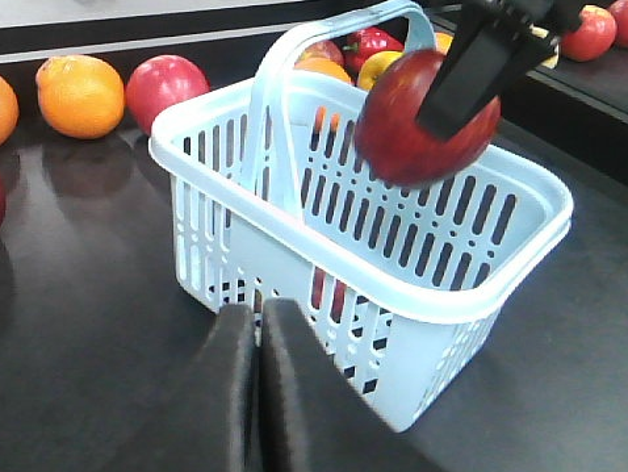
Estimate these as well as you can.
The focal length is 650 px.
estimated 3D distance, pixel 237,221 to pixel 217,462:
37cm
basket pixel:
379,278
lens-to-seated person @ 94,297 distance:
seated person not found
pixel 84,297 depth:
53cm
